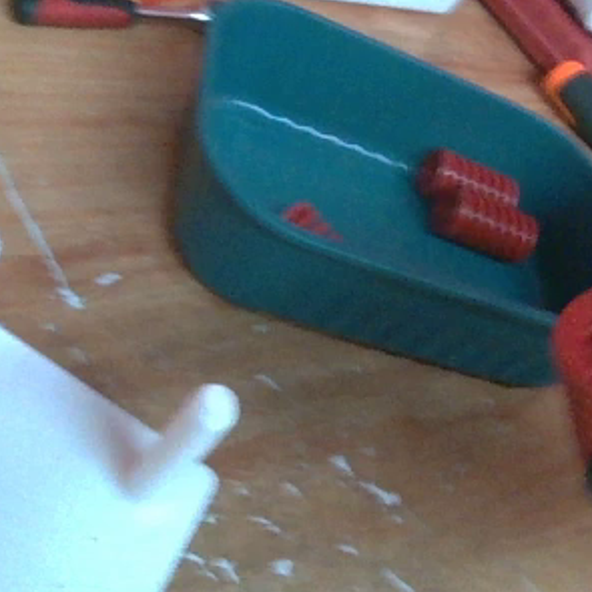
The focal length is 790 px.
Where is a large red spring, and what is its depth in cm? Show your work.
Position in the image: (472, 219)
Endpoints: (434, 203), (535, 243)
Span in pixels = √((535 − 434)² + (243 − 203)²) = 109 px
Physical span ≈ 6.0 cm
Distance from the camera = focal length × physical span ÷ span in pixels = 790 × 6.0 ÷ 109 = 43.5 cm
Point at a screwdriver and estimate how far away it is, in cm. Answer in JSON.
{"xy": [574, 91], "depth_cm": 61.3}
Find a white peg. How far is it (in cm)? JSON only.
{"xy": [205, 420], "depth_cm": 20.8}
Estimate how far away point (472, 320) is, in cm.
32.8
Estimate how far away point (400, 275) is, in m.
0.300
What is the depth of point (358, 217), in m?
0.414
